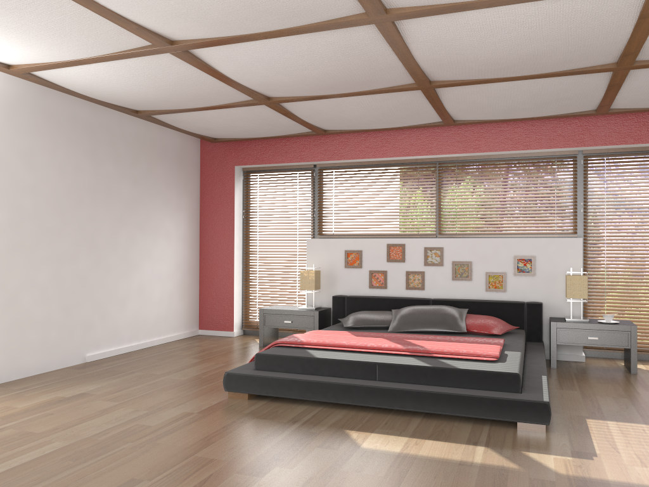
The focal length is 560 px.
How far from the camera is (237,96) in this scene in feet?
15.7

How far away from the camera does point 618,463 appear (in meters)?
2.83

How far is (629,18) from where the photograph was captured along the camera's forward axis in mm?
3135

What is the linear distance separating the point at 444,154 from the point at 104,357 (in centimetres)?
405

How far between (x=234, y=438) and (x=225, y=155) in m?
4.45

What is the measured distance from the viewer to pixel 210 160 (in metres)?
7.05

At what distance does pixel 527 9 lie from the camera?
3.00 meters

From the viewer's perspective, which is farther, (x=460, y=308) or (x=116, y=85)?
(x=460, y=308)

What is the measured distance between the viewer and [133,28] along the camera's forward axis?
3.29m

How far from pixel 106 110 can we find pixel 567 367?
5047 millimetres

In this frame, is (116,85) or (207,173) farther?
(207,173)

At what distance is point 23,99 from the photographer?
4.65 meters

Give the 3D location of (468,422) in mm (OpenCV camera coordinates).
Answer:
(896, 1113, 3494)

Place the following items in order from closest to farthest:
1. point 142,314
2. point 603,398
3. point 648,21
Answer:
point 648,21 → point 603,398 → point 142,314

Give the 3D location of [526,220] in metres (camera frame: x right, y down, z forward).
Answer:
(2.14, -0.24, 5.97)

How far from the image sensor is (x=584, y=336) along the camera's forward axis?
16.6 feet

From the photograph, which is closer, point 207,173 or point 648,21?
point 648,21

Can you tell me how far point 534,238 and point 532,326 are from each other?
87 cm

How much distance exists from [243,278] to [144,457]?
4.28m

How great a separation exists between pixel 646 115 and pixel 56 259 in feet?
18.5

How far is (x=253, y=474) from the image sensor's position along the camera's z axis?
2.67m

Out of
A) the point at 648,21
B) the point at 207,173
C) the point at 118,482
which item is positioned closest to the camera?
the point at 118,482

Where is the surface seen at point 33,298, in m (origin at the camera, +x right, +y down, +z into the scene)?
(-2.46, 0.47, 4.74)
